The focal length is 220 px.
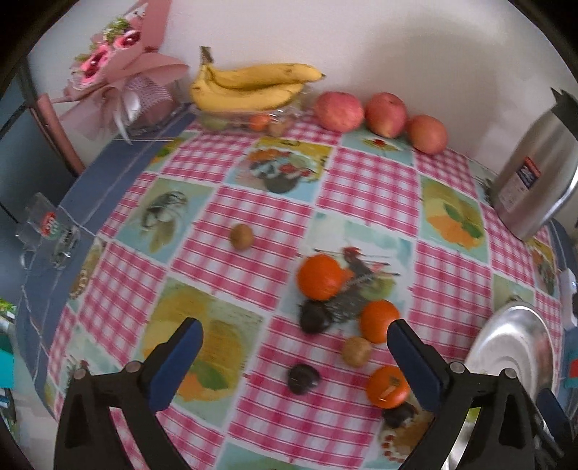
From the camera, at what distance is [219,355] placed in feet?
0.572

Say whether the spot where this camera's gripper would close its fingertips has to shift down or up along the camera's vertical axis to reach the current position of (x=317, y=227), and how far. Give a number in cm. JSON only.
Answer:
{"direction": "up", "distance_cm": 6.3}

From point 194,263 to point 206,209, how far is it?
0.229ft

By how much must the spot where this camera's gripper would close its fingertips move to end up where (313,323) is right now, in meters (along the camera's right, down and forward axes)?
(0.016, 0.020, 0.040)

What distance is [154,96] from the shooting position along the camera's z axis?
259 millimetres

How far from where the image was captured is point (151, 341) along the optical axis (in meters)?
0.177

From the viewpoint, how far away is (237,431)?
141mm

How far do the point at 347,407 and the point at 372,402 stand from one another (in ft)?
0.082

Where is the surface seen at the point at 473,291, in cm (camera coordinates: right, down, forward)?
(20.8, 4.3, 19.0)

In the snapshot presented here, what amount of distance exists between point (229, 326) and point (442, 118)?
0.459 meters

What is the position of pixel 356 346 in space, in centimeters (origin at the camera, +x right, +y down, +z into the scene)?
(4.9, 7.2, 15.7)

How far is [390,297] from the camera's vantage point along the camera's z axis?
0.638ft

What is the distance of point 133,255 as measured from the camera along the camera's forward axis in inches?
8.66

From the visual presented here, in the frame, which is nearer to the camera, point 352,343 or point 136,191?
point 352,343

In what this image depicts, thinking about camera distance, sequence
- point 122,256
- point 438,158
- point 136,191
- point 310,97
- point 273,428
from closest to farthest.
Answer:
point 273,428
point 122,256
point 136,191
point 438,158
point 310,97

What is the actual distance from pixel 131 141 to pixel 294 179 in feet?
1.339

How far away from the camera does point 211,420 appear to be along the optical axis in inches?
5.70

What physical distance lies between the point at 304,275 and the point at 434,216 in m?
0.187

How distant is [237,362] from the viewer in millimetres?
172

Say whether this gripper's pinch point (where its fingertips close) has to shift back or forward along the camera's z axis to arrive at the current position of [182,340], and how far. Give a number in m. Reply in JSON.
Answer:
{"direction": "back", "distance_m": 0.048}

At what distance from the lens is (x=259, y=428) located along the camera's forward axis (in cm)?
14.4

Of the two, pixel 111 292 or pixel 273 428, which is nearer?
pixel 273 428

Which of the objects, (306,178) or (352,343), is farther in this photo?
(306,178)

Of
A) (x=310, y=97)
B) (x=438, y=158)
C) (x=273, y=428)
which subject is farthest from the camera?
(x=310, y=97)

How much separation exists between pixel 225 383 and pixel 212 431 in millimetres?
51

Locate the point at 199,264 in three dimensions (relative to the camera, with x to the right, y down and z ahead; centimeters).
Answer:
(-9.6, 1.0, 21.4)

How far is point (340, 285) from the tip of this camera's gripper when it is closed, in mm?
61
